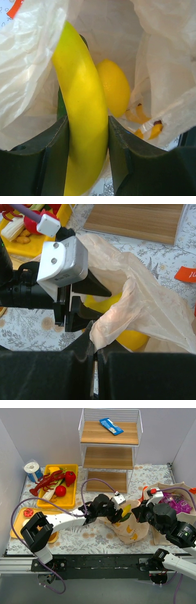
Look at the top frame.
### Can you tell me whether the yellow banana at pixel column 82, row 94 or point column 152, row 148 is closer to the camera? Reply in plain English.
Point column 152, row 148, I think.

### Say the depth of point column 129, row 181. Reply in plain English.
The camera is 6.6 cm from point column 129, row 181.

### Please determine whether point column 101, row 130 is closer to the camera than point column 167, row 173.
No

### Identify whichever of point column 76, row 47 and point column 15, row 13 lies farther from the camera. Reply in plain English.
The more distant is point column 15, row 13.

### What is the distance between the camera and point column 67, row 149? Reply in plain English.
Maybe 11.9 cm.

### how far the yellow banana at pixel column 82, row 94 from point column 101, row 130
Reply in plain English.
~3.1 cm

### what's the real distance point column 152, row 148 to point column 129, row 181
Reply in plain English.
Looks like 1.9 cm.

